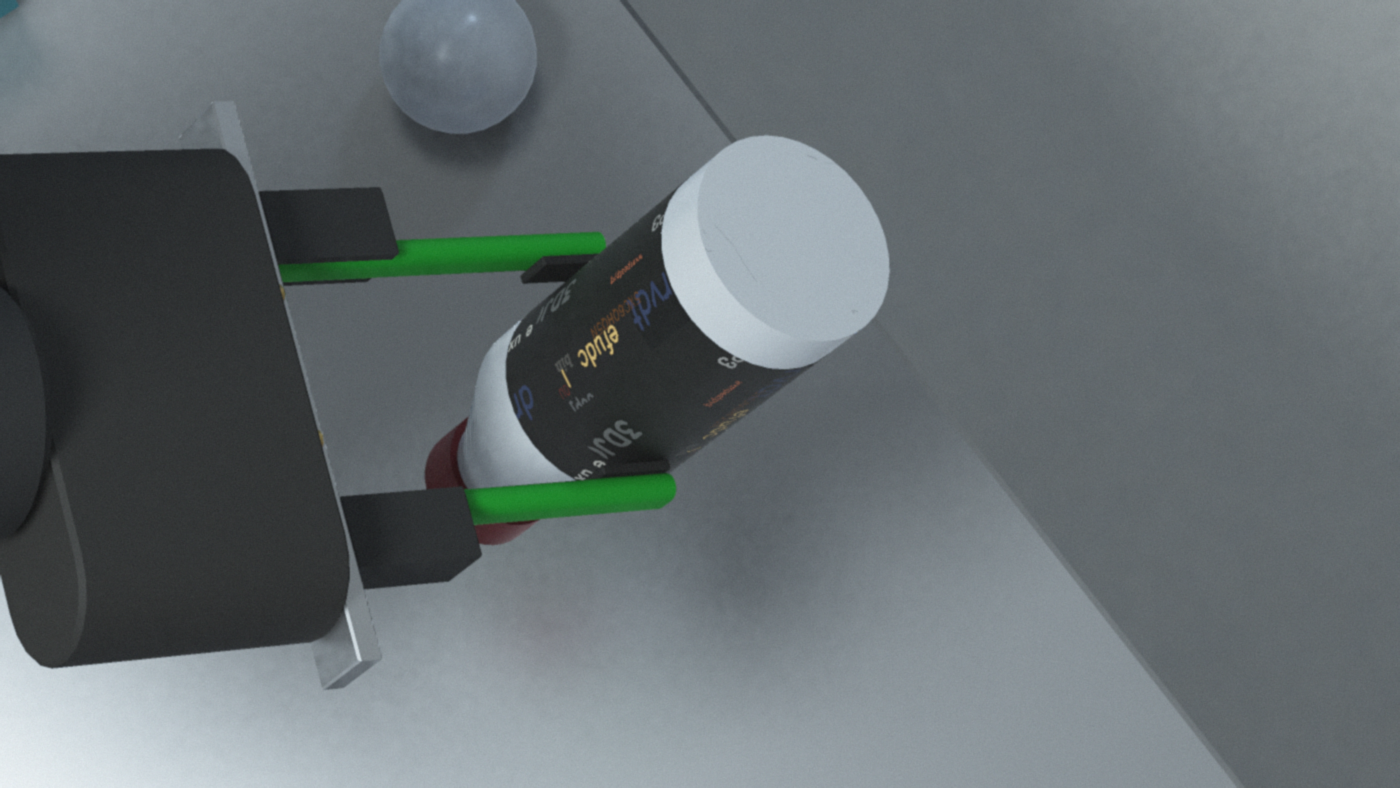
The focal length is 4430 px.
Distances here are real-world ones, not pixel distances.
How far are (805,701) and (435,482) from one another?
0.177 metres

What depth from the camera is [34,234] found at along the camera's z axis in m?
0.921

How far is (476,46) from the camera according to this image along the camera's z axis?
118.5cm

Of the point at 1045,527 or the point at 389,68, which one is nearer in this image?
the point at 389,68

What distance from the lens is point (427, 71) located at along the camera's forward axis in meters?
1.186

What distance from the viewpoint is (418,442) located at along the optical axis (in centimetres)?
120.7

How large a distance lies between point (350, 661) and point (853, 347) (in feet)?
1.011

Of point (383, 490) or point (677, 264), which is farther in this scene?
point (383, 490)

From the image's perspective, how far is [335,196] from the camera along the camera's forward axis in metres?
0.978

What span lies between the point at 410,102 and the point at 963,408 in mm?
680

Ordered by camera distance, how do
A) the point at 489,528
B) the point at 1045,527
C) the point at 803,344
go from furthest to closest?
the point at 1045,527
the point at 489,528
the point at 803,344

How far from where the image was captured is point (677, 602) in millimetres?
1198

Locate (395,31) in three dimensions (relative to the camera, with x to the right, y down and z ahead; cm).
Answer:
(-8.2, -9.8, 119.3)

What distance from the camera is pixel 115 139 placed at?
4.015 ft

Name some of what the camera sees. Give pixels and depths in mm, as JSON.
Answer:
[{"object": "bottle", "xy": [675, 326], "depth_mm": 957}]

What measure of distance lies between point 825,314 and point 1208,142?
0.933 m

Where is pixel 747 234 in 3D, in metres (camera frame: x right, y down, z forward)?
(0.010, -0.034, 0.950)

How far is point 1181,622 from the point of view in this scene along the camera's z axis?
1825 millimetres
